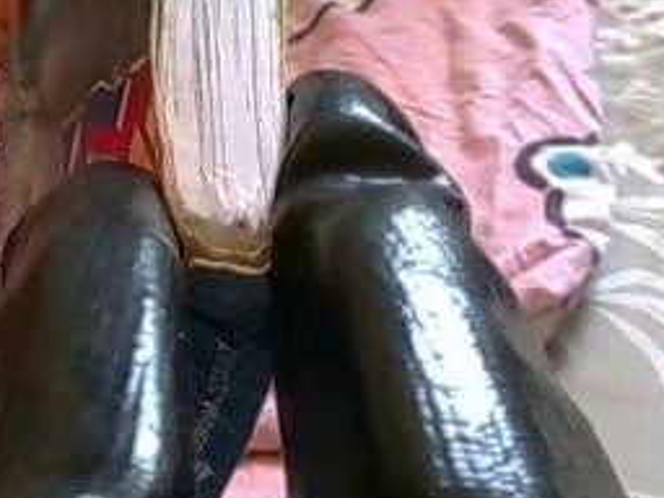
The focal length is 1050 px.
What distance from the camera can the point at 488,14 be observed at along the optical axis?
83.3cm

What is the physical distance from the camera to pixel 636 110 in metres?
0.783

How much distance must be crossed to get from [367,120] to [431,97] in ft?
2.204

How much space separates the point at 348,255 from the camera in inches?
2.86

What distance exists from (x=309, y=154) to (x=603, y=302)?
1.855 feet

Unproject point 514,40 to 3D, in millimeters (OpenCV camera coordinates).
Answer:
(131, -152, 799)

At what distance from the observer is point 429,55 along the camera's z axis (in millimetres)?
793

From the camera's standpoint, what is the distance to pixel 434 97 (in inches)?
29.53

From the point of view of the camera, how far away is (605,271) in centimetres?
64.7

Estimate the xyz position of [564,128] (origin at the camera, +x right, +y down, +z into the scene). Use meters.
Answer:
(0.148, -0.077, 0.708)

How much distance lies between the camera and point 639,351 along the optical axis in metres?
0.597

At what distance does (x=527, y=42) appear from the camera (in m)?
0.793

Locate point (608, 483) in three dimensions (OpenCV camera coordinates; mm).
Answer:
(20, 18, 79)

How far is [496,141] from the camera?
2.308 ft
